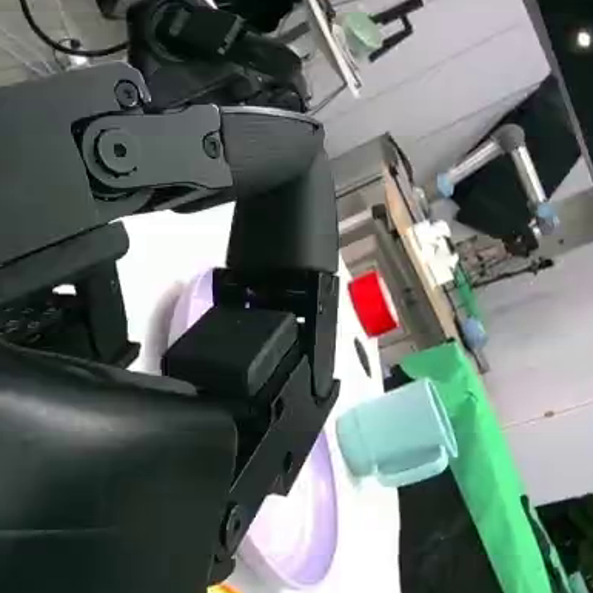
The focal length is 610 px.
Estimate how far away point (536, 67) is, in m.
2.91
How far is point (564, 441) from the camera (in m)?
2.54
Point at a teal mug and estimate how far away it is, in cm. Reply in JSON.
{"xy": [399, 436], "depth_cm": 55.3}
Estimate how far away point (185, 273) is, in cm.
40.0
